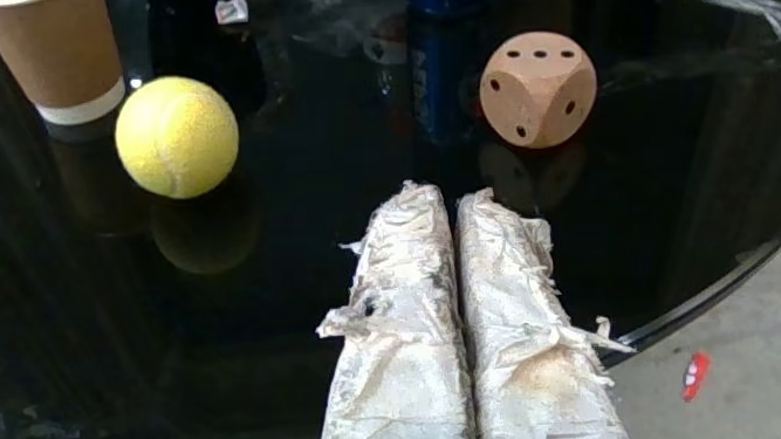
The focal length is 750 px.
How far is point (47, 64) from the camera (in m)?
0.46
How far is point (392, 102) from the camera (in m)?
0.48
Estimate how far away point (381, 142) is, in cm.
45.8
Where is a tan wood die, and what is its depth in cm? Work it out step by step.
Pixel: (536, 89)
Opposite edges: (479, 90), (597, 90)
Apparent span = 597 - 479 = 118 px
Physical span: about 6.8 cm
Distance = focal length * physical span / apparent span = 750 * 6.8 / 118 = 43.2 cm
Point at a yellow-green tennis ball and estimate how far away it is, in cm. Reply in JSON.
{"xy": [178, 137], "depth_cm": 39.6}
